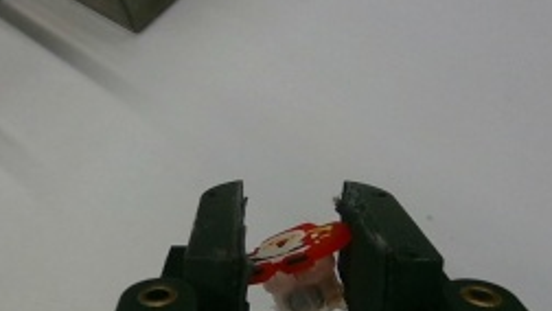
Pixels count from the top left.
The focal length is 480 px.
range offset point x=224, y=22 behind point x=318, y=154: 5.5 centimeters.
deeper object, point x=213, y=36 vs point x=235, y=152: Point x=213, y=36.
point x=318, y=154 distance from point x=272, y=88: 4.9 centimeters.
